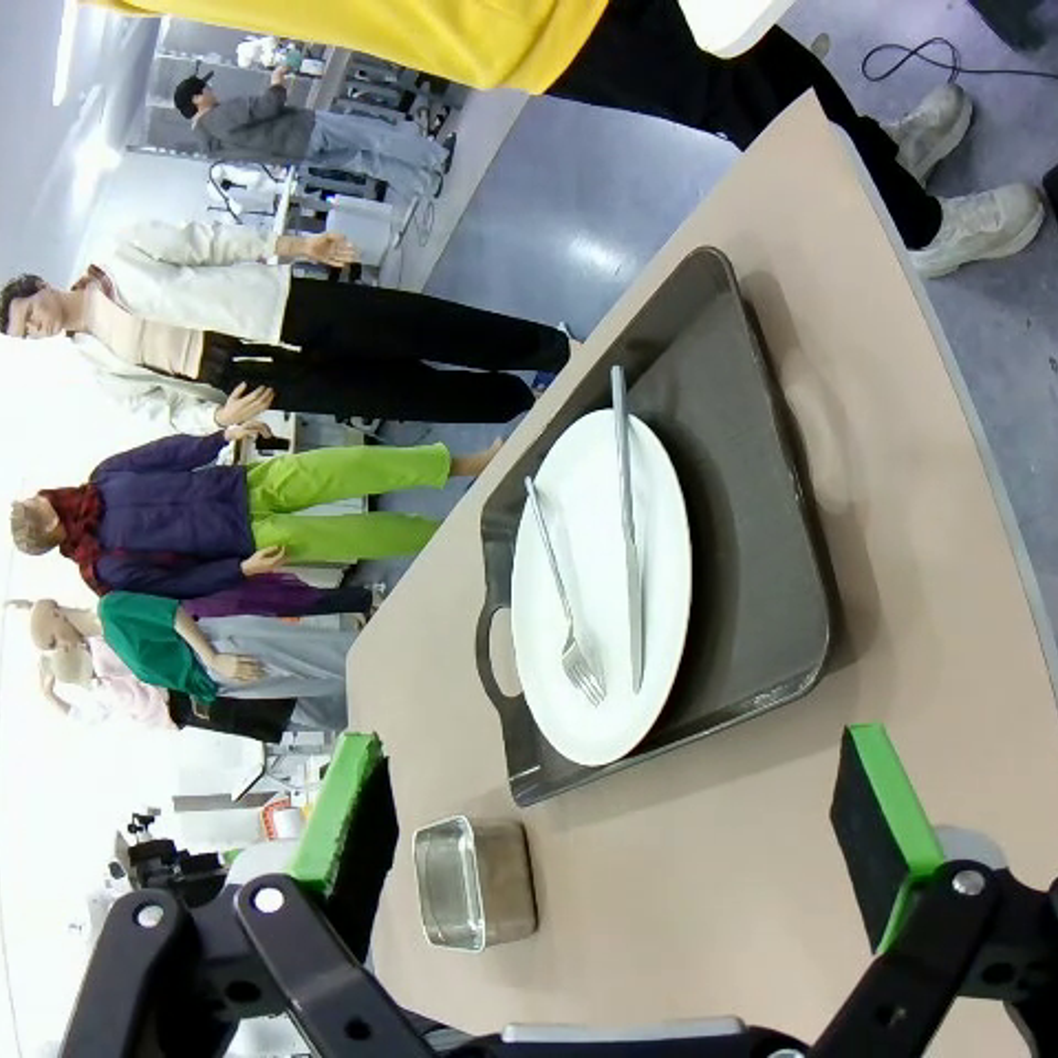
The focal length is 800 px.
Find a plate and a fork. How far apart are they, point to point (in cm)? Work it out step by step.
Plate: at (578, 494), depth ≈ 62.1 cm
Fork: at (578, 666), depth ≈ 60.0 cm
Gap across the image ≈ 13.1 cm
Depth gap = 62.1 - 60.0 = 2.1 cm
Total distance = √(gap across the image² + depth gap²) = √(13.1² + 2.1²) = 13.3 cm
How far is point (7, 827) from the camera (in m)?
3.32
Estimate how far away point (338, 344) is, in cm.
202.8
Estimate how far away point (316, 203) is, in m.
4.06
